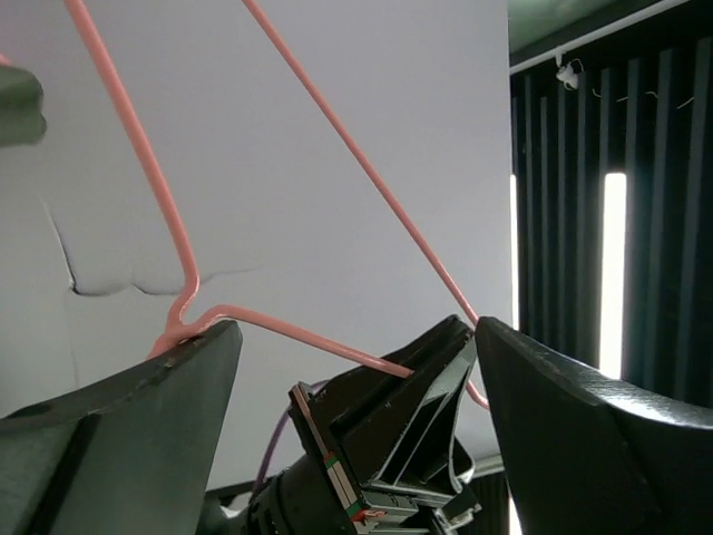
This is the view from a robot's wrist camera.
**Question:** What's the depth of pixel (157, 245) in this frame (mm)?
**Answer:** Roughly 712 mm.

**Question:** what is distance of pixel (500, 279) to the camera
Measure in mm.
**Answer:** Somewhere near 850 mm.

**Question:** Distance from camera: which is greater, pixel (527, 251) or pixel (374, 284)?
**Answer:** I think pixel (527, 251).

**Question:** Camera distance of pixel (448, 434) (mm)?
**Answer:** Close to 215 mm.

**Question:** Which is more close to camera, pixel (152, 310) or pixel (355, 392)?
**Answer:** Pixel (355, 392) is closest.

**Question:** Report the point-to-point distance between pixel (157, 245) and pixel (152, 310). Measure in mm.
**Answer:** Best guess: 110 mm.

**Question:** Find the distance between pixel (355, 392) and pixel (448, 434). Measure in mm.
**Answer:** Looks like 53 mm.

**Question:** Let me check the distance from pixel (374, 284) to pixel (500, 279). Measure in mm.
**Answer:** roughly 253 mm

